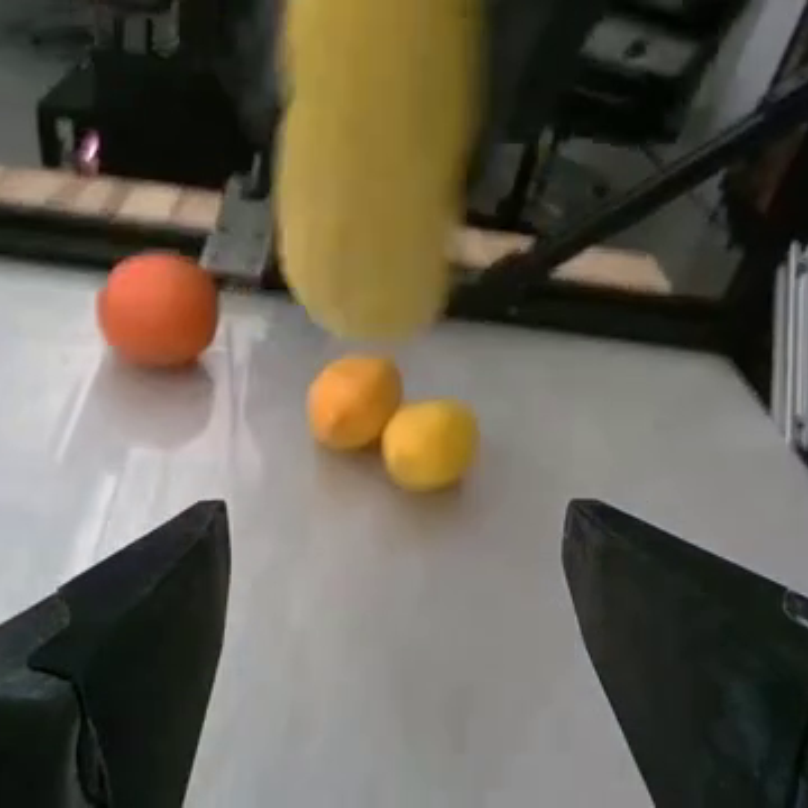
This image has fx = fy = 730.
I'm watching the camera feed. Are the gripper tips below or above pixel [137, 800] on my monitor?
above

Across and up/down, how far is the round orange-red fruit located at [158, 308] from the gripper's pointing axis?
4.6 inches to the left, then 1.5 inches down

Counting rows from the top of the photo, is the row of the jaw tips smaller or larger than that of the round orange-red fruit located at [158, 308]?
larger

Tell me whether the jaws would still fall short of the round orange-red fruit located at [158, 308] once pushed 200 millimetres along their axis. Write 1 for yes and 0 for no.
1

